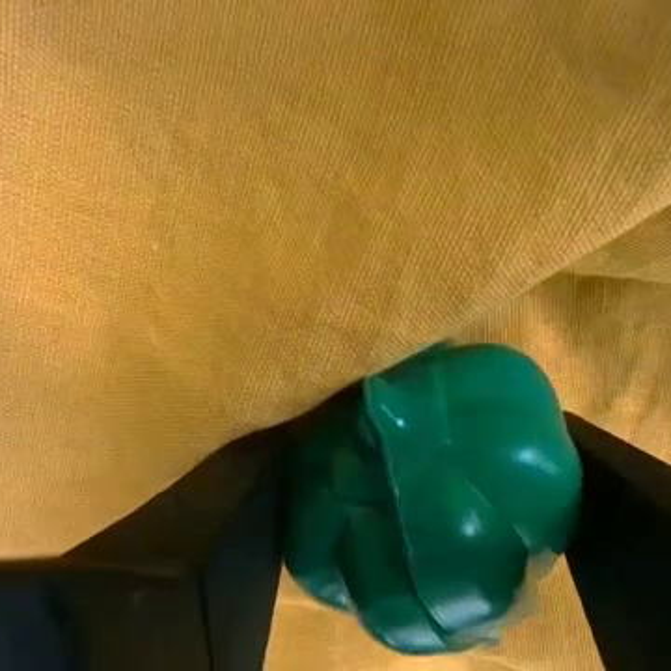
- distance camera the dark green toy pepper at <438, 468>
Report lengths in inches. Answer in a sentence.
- From the lens, the dark green toy pepper at <438, 468> is about 3.2 inches away.
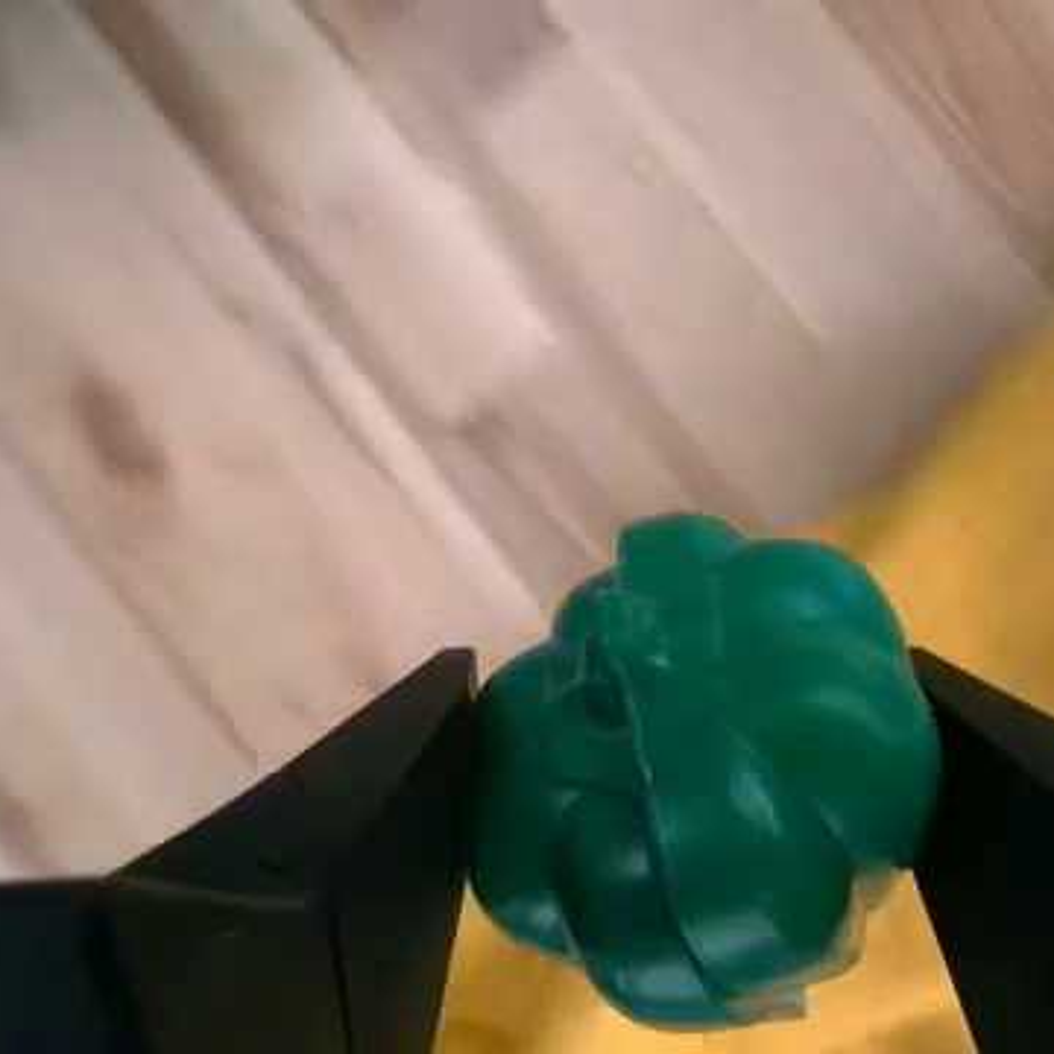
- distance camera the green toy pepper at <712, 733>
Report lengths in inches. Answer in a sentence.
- From the lens, the green toy pepper at <712, 733> is about 3.2 inches away.
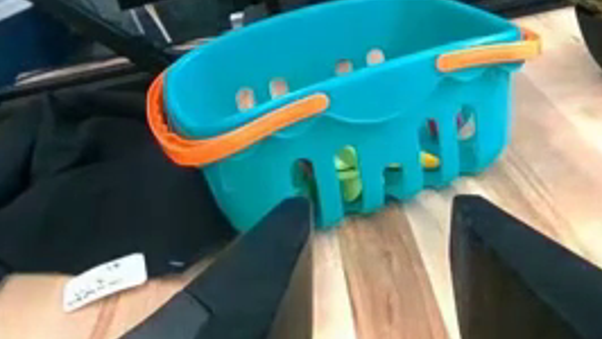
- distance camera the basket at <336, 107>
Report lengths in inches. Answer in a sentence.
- From the lens, the basket at <336, 107> is about 15.6 inches away.
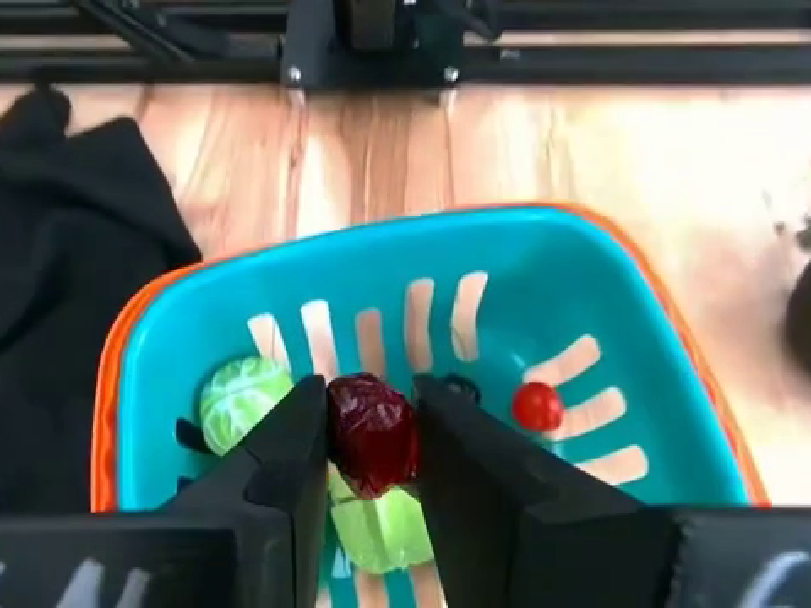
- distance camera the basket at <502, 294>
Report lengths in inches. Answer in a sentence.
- From the lens, the basket at <502, 294> is about 10.9 inches away.
